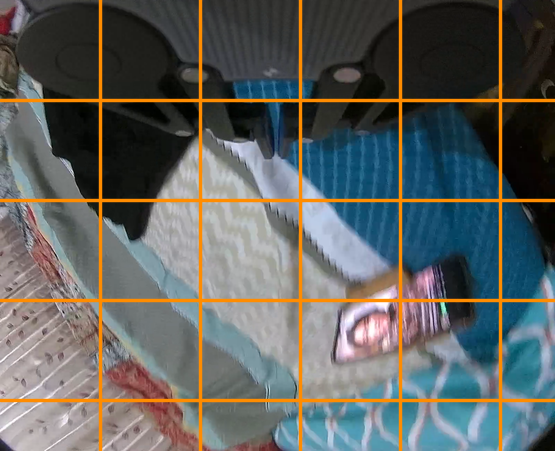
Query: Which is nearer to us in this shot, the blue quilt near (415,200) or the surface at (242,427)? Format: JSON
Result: {"answer": "blue quilt near (415,200)"}
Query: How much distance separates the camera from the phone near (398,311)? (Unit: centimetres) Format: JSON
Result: {"answer_cm": 20.6}
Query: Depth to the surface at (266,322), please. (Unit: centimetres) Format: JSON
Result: {"answer_cm": 36.2}
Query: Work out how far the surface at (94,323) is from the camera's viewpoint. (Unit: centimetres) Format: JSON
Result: {"answer_cm": 72.0}
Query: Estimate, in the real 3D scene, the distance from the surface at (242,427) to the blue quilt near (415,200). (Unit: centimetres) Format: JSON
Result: {"answer_cm": 60.2}
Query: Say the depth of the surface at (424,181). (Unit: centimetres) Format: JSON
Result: {"answer_cm": 16.9}
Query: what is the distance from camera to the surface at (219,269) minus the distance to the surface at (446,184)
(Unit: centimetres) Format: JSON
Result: {"answer_cm": 18.2}
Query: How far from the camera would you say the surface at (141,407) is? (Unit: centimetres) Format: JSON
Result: {"answer_cm": 70.2}
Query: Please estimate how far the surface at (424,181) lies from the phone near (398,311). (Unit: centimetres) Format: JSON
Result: {"answer_cm": 12.0}
